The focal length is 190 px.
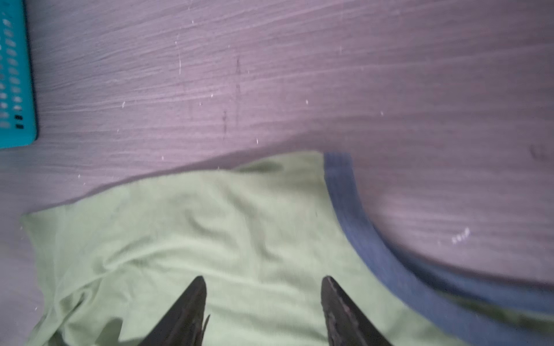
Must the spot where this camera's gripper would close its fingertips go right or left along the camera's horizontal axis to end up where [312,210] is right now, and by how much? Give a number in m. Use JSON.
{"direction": "right", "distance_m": 0.038}

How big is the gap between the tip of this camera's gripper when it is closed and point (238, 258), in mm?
88

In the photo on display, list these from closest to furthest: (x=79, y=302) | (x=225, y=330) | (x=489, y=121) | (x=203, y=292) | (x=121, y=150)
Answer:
(x=203, y=292)
(x=489, y=121)
(x=225, y=330)
(x=121, y=150)
(x=79, y=302)

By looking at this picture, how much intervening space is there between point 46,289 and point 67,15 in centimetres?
35.1

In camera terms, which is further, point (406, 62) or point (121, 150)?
point (121, 150)

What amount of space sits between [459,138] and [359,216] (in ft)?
0.25

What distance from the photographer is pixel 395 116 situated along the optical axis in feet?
0.44

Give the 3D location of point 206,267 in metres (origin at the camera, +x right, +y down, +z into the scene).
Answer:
(-0.058, 0.085, 0.188)

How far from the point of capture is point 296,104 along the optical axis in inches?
6.07

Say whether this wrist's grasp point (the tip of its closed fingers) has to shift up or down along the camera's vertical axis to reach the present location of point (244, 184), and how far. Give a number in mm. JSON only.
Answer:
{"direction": "up", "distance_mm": 42}

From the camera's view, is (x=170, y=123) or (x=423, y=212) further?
(x=170, y=123)

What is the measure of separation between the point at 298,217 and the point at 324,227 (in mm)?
22

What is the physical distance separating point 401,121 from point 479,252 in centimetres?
9.2

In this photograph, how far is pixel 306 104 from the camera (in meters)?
0.15

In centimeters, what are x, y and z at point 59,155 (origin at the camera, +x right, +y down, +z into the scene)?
(-27.0, -2.3, 25.2)

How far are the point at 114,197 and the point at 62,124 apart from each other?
123mm

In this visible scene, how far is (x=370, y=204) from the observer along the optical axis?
0.14 metres

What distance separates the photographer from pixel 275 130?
0.526 feet

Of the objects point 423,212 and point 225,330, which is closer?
point 423,212

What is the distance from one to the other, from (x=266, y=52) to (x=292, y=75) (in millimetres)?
29

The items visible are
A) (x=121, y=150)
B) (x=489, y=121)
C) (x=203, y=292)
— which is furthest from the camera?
(x=121, y=150)

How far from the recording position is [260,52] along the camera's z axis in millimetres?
161

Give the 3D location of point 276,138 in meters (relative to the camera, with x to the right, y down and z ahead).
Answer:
(0.009, -0.027, 0.161)

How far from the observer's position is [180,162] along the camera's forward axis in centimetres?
19.1

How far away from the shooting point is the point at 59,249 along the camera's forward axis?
0.869 feet

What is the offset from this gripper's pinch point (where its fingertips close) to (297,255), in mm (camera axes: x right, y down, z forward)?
(27, 12, 65)

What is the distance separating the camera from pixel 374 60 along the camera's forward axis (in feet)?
0.45
